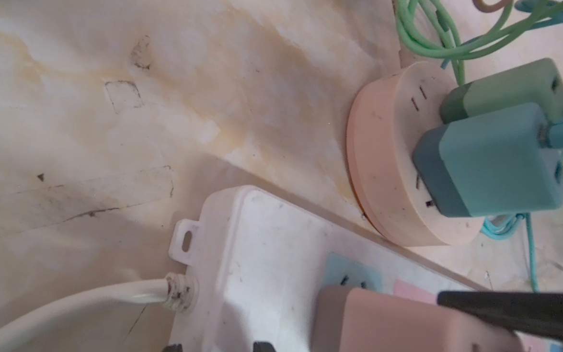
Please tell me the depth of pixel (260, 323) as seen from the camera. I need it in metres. 0.105
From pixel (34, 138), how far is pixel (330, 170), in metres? 0.142
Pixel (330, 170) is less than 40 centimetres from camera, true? Yes
